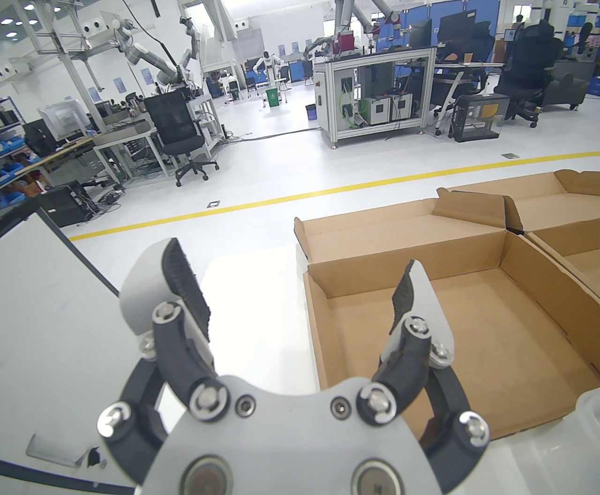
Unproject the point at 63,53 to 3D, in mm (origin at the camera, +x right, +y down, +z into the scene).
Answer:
(-2982, -2557, 2504)

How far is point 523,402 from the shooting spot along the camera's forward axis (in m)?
0.212

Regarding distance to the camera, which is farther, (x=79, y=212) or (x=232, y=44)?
(x=232, y=44)

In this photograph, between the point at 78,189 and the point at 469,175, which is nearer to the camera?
the point at 469,175

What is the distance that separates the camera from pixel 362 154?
261.6cm

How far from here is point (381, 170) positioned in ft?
7.379

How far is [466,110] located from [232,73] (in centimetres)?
554.6

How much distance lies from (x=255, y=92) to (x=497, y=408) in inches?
287.72

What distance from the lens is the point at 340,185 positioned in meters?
2.146

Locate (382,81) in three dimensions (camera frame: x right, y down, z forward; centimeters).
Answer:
(118.1, -222.8, 285.2)

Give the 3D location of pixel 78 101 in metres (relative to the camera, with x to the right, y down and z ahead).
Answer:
(-3.133, -2.183, 2.982)

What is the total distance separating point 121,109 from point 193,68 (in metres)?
1.396

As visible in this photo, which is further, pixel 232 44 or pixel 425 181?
pixel 232 44

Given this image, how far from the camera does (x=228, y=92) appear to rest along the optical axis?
5.727 meters

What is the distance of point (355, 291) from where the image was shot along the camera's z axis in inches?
14.21

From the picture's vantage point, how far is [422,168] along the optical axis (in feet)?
7.075

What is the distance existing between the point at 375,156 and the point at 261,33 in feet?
16.812

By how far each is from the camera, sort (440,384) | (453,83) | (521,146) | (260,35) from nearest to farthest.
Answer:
(440,384), (521,146), (453,83), (260,35)

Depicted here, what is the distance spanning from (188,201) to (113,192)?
1432 mm

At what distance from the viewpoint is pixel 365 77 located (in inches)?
107.72

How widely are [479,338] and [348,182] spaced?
2.077 meters

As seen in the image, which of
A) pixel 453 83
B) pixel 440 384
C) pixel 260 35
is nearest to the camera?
pixel 440 384

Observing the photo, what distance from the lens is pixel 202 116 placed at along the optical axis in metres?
3.293
